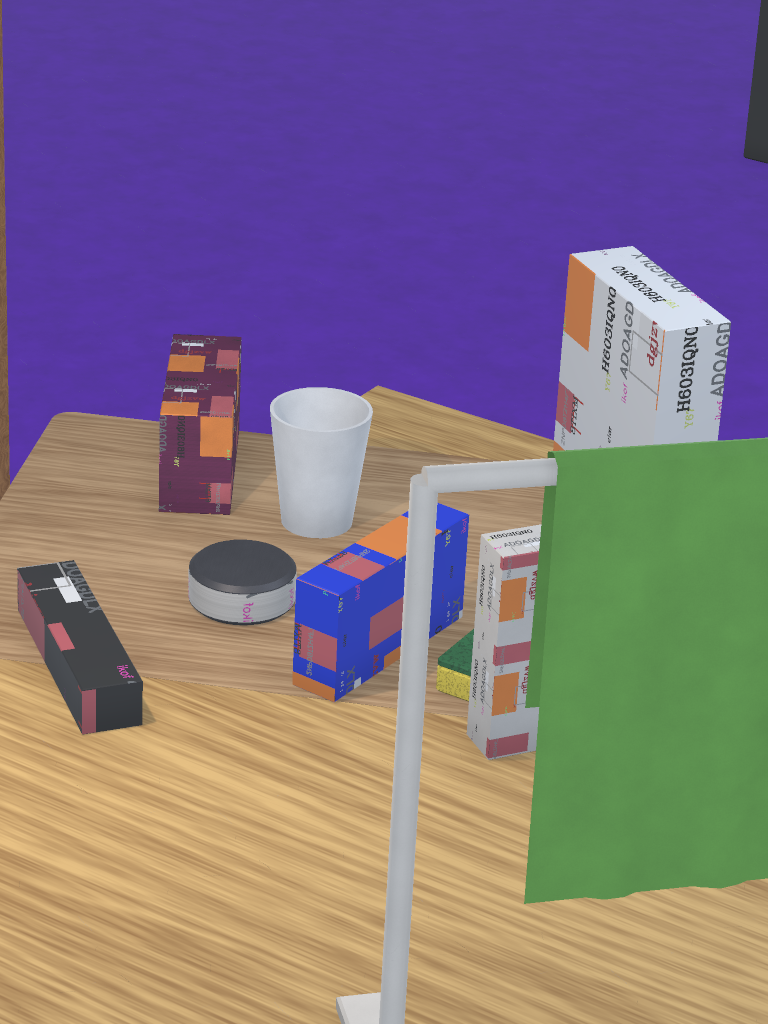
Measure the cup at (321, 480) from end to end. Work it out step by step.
Actual span: about 12.6 cm
Edge pixels: (321, 387), (321, 537)
Span in pixels = 537 - 387 = 150 px
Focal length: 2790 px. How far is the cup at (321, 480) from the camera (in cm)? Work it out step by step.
Distance = focal length * actual span / span in pixels = 2790 * 12.6 / 150 = 234.4 cm
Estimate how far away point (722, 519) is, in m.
1.55
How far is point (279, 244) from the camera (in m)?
5.01
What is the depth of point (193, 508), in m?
2.34
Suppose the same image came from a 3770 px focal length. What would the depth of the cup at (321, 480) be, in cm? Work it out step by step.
Distance = focal length * actual span / span in pixels = 3770 * 12.6 / 150 = 316.7 cm
